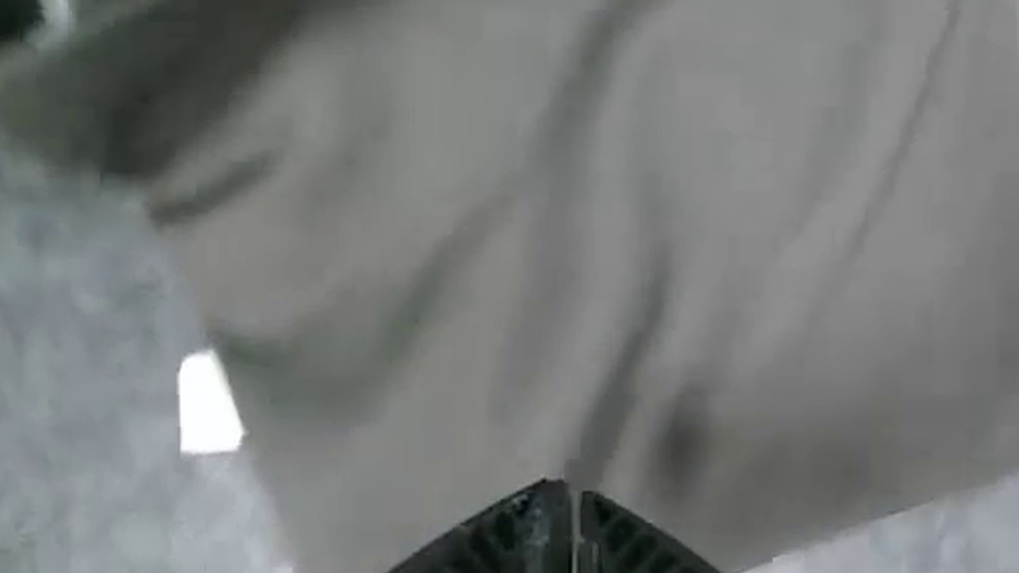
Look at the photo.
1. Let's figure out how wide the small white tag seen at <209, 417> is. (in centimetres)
roughly 1.1 cm
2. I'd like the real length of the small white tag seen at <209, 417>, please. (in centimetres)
roughly 2.1 cm
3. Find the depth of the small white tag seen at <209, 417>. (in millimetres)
roughly 187 mm
